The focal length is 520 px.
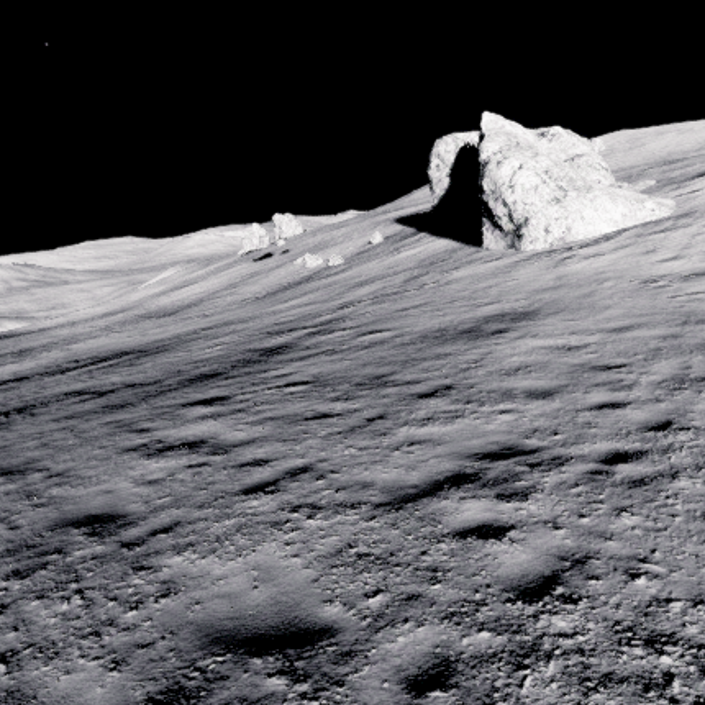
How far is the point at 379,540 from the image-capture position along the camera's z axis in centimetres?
585

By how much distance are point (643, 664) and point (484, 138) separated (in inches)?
1139

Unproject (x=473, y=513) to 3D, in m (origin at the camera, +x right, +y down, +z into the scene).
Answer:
(1.39, 1.84, 6.08)

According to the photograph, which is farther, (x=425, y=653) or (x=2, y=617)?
(x=2, y=617)

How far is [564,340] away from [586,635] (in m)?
9.19

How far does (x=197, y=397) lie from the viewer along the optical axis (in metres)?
13.7

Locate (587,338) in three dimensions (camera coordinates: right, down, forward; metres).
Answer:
(5.54, -0.35, 12.17)

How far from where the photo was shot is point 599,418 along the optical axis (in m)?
8.11

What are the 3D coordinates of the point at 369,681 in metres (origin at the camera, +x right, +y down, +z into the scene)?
(0.13, 2.42, 4.01)

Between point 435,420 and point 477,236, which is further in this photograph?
point 477,236

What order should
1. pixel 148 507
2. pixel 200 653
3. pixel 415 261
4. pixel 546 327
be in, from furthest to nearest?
pixel 415 261
pixel 546 327
pixel 148 507
pixel 200 653

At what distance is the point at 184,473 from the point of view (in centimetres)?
871

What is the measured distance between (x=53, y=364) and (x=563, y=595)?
119 ft

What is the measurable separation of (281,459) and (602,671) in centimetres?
559

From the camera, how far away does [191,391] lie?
48.2 feet

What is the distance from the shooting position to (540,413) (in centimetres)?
866

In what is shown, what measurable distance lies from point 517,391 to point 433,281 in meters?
15.5

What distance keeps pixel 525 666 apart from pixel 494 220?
1025 inches

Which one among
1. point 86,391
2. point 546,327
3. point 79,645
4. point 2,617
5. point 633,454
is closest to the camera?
point 79,645

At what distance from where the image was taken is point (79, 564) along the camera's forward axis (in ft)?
20.7

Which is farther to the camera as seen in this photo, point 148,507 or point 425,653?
point 148,507

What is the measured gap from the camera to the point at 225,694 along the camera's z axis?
4110 mm

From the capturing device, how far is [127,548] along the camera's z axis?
21.3ft
